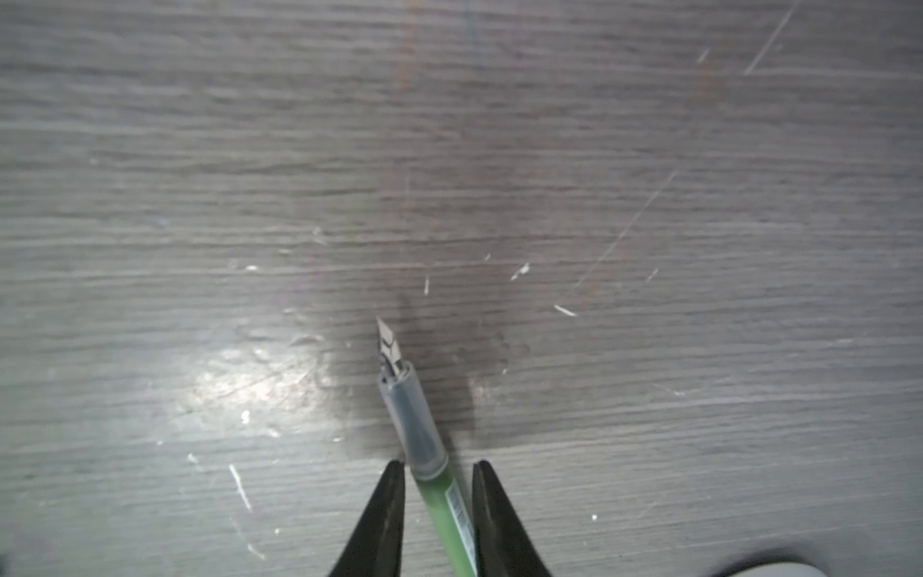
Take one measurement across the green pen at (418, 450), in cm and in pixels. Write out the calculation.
Actual size ≈ 1.1 cm
Opposite edges: (405, 455), (442, 441)
Size in pixels = sqrt((442 - 405)^2 + (455 - 441)^2) = 40 px
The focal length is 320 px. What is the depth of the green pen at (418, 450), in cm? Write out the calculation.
Distance from the camera = focal length * actual size / size in pixels = 320 * 1.1 / 40 = 8.8 cm
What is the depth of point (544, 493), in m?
0.113
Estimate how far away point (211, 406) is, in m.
0.090
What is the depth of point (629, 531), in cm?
12.3
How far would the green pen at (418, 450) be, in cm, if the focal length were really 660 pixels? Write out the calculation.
Distance from the camera = focal length * actual size / size in pixels = 660 * 1.1 / 40 = 18.2 cm
